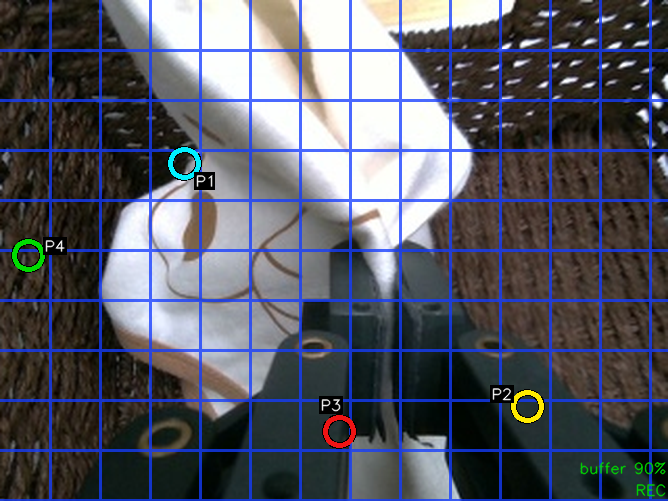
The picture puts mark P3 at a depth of 55 mm.
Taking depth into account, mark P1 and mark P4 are 94 mm apart.
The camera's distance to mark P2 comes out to 58 mm.
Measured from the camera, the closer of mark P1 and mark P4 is mark P4.
